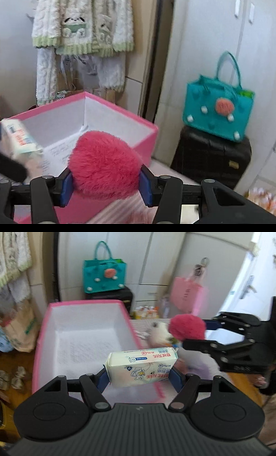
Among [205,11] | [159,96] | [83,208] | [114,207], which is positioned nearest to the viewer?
[83,208]

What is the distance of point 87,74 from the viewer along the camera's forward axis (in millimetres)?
1497

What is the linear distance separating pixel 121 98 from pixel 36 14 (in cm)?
81.5

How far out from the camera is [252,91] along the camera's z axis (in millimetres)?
858

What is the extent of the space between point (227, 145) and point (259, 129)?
25.5 cm

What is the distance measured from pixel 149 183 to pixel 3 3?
59.28 inches

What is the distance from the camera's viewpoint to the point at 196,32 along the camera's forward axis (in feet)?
2.974

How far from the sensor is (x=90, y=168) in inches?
4.80

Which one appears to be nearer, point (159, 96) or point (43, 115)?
point (43, 115)

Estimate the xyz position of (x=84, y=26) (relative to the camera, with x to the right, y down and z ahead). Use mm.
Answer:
(-248, -424, 897)

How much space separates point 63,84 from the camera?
57.57 inches

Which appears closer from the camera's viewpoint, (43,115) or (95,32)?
(43,115)

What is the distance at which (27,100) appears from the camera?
1.477 metres

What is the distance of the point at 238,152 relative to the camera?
78.2 cm

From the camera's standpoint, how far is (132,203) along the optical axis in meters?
0.337

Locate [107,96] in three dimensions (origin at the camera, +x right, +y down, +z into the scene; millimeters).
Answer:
(-187, -98, 1231)

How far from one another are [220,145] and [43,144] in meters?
0.698

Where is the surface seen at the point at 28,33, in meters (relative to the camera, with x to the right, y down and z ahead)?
(-0.796, -0.614, 1.269)

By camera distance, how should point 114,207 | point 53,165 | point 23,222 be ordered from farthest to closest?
point 53,165 > point 114,207 > point 23,222

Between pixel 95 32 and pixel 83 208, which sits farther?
pixel 95 32

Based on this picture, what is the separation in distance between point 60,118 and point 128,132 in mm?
156

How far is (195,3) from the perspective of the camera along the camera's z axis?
2.797ft

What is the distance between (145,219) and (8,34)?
1470mm
